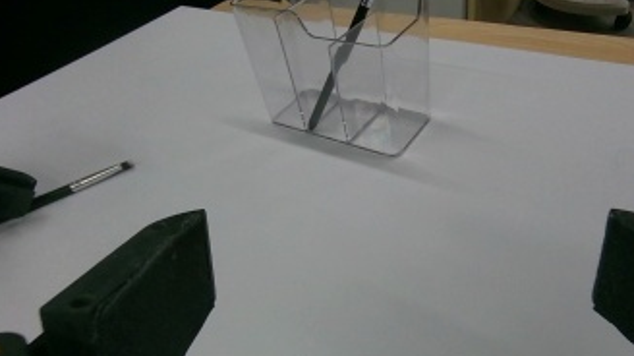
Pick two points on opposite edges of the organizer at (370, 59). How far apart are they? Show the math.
True span ≈ 13.2 cm
Edges: (252, 64), (428, 64)
Span in the image = 428 - 252 = 176 px
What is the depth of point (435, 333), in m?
0.206
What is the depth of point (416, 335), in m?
0.207
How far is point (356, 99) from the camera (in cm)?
28.3
